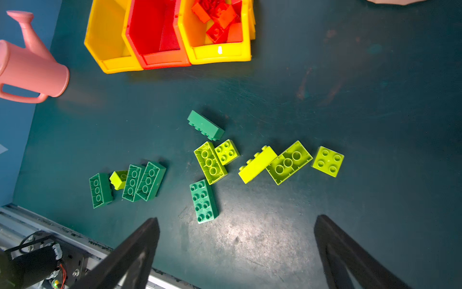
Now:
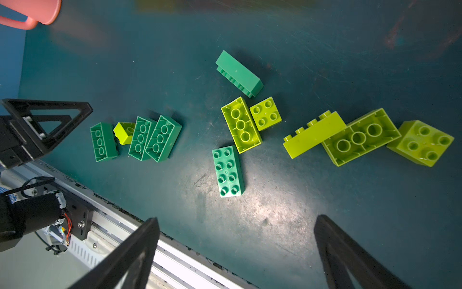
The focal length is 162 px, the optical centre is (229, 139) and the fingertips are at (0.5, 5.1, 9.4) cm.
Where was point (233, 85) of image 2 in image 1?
[201, 134]
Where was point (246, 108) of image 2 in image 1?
[212, 149]
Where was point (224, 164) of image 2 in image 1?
[199, 195]
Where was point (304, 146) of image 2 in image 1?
[253, 172]
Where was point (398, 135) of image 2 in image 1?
[311, 158]
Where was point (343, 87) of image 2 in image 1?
[277, 127]
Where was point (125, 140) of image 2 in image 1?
[120, 186]
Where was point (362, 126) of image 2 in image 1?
[290, 153]
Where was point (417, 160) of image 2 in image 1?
[326, 173]
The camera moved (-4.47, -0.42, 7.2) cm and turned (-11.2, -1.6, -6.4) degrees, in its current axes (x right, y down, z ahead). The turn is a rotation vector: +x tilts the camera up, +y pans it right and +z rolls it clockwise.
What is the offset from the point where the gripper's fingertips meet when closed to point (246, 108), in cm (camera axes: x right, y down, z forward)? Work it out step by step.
Same point in image 1: (212, 149)
Lens distortion: small
Corrected for the turn = (212, 149) rotated by (11.2, 1.6, 6.4) degrees = (217, 116)
Disparity in x = 217 - 246 = -29 px
Pixels from centre = 217 - 229 = -12 px
Depth = (focal length * move right - pixels from centre * move ahead) / disparity = (162 * (-4.47) - (-12) * 7.2) / (-29) = (-724.14 - (-86.4)) / (-29) = -637.74 / (-29) = 22.0 cm
Right of the camera: about 2.3 cm
Down from the camera: about -4.0 cm
Offset = (right, down, depth) - fingertips = (2.3, -4.0, 22.0) - (0.5, 5.1, 9.4) = (1.8, -9.1, 12.6) cm
Between the fingers? no
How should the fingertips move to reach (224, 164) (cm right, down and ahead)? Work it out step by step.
Same point in image 1: (199, 195)
Lens distortion: small
Corrected for the turn = (199, 195) rotated by (11.2, 1.6, 6.4) degrees = (201, 158)
Disparity in x = 201 - 224 = -23 px
Pixels from centre = 201 - 229 = -28 px
Depth = (focal length * move right - pixels from centre * move ahead) / disparity = (162 * (-4.47) - (-28) * 7.2) / (-23) = (-724.14 - (-201.6)) / (-23) = -522.54 / (-23) = 22.7 cm
Right of the camera: about -0.8 cm
Down from the camera: about 3.2 cm
Offset = (right, down, depth) - fingertips = (-0.8, 3.2, 22.7) - (0.5, 5.1, 9.4) = (-1.3, -1.9, 13.3) cm
Between the fingers? no
